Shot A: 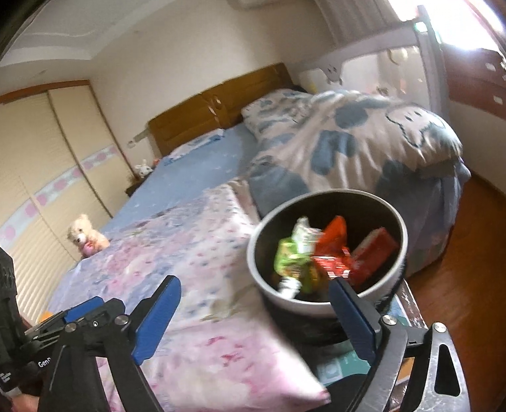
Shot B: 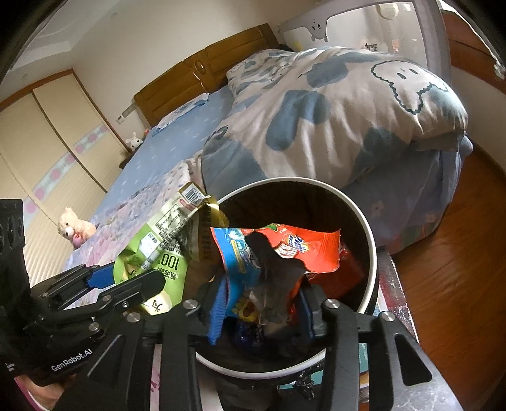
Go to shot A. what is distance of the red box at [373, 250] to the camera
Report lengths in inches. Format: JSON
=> {"answer_in": 8.5}
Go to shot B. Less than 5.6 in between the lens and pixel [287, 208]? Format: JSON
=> {"answer": false}
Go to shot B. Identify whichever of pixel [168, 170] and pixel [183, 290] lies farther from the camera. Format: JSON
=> {"answer": "pixel [168, 170]"}
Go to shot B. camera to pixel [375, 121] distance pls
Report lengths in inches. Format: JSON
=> {"answer_in": 8.9}
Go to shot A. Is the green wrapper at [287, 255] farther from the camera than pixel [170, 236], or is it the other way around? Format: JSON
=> {"answer": "pixel [170, 236]"}
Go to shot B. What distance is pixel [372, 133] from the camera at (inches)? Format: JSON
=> {"answer_in": 9.2}
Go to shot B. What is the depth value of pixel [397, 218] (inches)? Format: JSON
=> {"answer_in": 15.6}
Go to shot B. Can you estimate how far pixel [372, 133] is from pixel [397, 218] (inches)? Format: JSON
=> {"answer_in": 10.8}
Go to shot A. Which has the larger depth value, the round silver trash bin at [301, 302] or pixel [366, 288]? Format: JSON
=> {"answer": "pixel [366, 288]"}
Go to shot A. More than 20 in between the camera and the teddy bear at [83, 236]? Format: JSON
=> {"answer": true}
